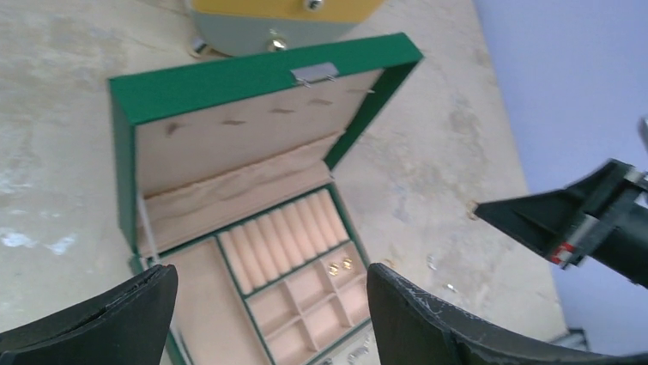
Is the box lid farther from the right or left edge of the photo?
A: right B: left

A

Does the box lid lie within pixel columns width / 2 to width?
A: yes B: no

B

